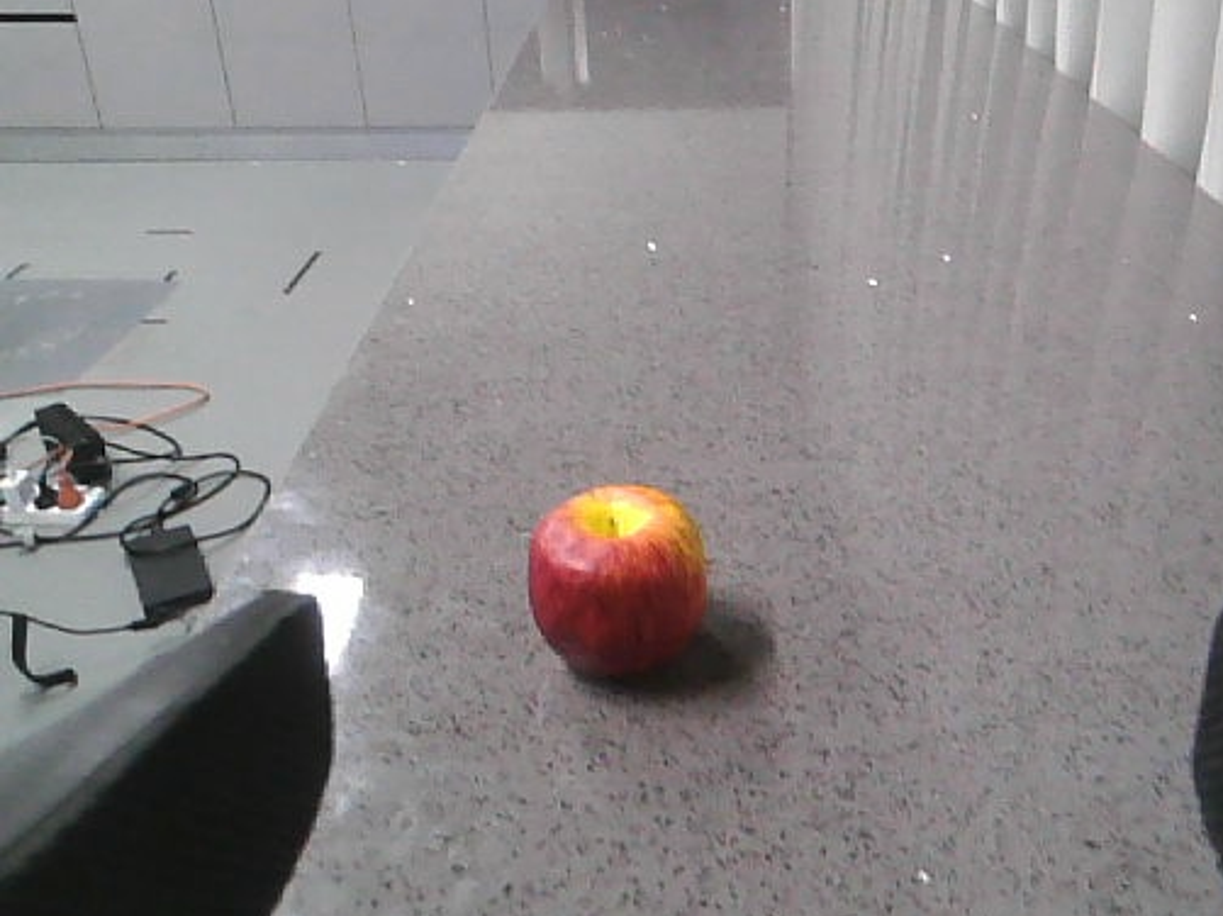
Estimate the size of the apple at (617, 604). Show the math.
Physical size ≈ 7.5 cm
Edge pixels: (617, 486), (617, 676)
Size in pixels = 676 - 486 = 190 px
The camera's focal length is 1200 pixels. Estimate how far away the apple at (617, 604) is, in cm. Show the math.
Distance = focal length × physical size / size in pixels = 1200 × 7.5 / 190 = 47.4 cm
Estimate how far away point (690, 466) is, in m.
0.631
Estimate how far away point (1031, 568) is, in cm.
55.0
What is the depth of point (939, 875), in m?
0.398
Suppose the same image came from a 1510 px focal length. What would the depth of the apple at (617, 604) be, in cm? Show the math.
Distance = focal length × physical size / size in pixels = 1510 × 7.5 / 190 = 59.6 cm
